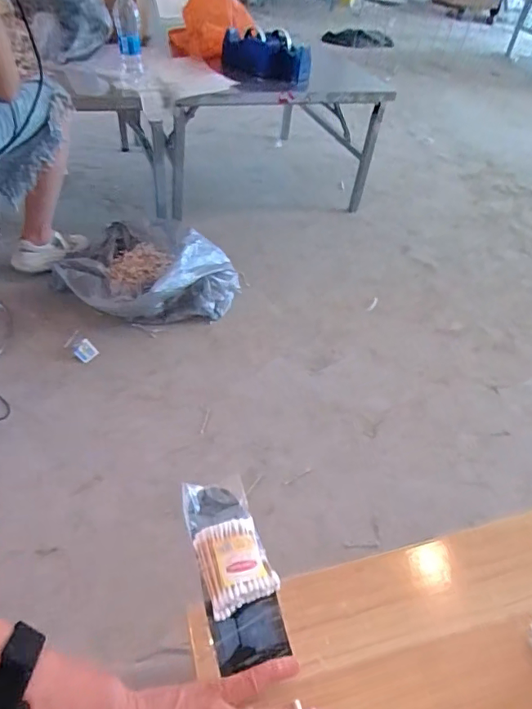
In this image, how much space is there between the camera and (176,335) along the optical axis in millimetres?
1369

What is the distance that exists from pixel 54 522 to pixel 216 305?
28.01 inches

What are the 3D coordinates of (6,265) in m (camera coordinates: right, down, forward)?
(-0.761, -0.263, 1.428)

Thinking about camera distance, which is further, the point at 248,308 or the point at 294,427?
the point at 248,308

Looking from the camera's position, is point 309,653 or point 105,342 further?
point 105,342

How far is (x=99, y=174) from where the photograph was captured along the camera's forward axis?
81.10 inches

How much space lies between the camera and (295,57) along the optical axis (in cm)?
152.9

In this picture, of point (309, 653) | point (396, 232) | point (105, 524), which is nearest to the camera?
point (309, 653)

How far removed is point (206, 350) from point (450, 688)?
1.042 metres

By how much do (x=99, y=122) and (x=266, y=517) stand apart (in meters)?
1.683

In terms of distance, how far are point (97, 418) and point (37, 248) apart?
1.907ft

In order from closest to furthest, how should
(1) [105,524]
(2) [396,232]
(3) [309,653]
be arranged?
1. (3) [309,653]
2. (1) [105,524]
3. (2) [396,232]

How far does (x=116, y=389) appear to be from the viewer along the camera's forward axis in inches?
47.73

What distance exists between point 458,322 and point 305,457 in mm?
712

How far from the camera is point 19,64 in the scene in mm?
1300

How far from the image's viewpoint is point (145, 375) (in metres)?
1.261

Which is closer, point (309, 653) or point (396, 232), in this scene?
point (309, 653)

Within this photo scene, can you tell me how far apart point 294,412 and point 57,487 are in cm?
55.7

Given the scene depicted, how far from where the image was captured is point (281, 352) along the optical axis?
140.4cm

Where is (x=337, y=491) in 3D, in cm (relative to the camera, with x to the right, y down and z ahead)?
(15.9, 30.3, 107.4)

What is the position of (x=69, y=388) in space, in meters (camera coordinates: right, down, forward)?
(-0.484, 0.084, 1.196)

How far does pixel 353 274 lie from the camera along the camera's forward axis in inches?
64.72

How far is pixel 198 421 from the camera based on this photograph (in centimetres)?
116.9
